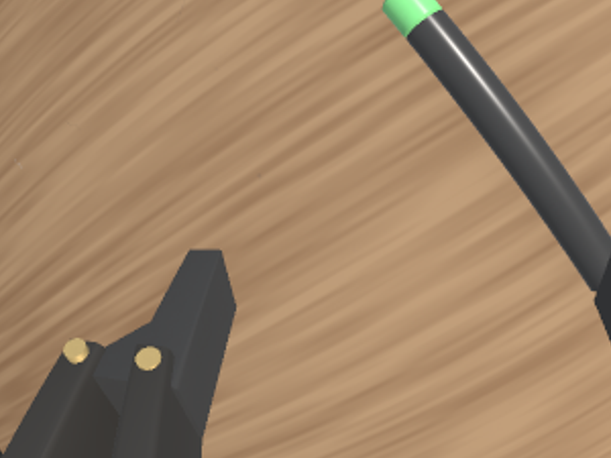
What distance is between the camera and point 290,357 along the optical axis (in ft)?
0.53

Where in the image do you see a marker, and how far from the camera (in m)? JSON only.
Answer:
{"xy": [504, 127], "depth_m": 0.122}

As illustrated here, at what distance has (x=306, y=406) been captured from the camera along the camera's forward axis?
162mm

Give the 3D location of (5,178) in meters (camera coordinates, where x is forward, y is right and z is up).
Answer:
(0.181, -0.125, 0.018)

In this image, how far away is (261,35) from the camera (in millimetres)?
148

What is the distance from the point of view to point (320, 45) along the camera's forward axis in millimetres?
144

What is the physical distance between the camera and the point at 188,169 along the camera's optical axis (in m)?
0.16

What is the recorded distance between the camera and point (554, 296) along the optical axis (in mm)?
138

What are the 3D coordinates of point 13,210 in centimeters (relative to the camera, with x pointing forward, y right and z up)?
(18.1, -12.0, 0.5)

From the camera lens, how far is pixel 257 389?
16.5cm

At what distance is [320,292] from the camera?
0.507ft
